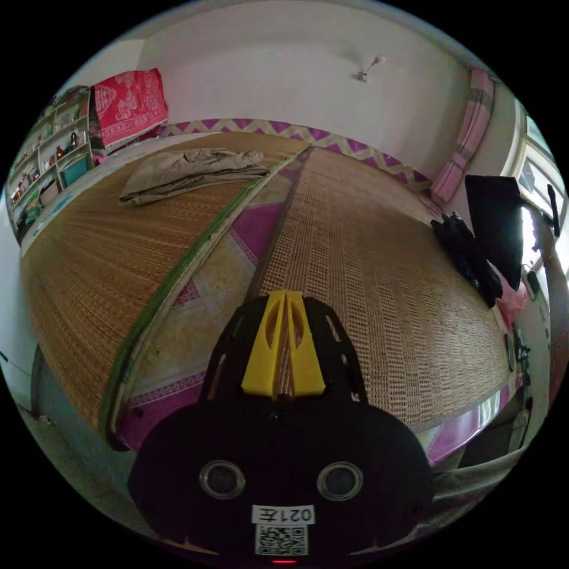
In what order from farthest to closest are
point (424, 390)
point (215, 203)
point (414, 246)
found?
point (414, 246) → point (215, 203) → point (424, 390)

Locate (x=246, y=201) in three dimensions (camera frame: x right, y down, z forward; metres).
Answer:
(-0.100, -0.213, 0.367)

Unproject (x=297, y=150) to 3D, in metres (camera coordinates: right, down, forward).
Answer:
(0.058, -0.922, 0.885)

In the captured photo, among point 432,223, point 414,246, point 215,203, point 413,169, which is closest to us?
point 215,203

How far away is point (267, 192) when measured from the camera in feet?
1.41

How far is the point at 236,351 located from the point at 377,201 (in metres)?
0.76

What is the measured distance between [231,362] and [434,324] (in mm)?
386

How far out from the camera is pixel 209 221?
282 millimetres

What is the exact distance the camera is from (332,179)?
2.013 feet

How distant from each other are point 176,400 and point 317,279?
255 millimetres

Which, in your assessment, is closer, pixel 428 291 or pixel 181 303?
pixel 181 303

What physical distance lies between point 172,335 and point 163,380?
0.06 meters

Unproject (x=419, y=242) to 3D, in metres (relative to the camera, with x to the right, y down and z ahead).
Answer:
(0.454, -0.165, 0.465)

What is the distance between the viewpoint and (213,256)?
26.4 centimetres

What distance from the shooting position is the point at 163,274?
0.665 feet

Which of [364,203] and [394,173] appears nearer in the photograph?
[364,203]

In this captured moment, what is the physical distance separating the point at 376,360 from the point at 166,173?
0.59 m

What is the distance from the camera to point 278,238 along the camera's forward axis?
0.30 metres

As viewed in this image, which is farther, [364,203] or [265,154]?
[265,154]

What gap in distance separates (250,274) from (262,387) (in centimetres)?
21.3

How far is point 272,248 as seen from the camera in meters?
0.28

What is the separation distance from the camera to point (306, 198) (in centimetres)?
42.5

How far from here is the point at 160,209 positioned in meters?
0.28
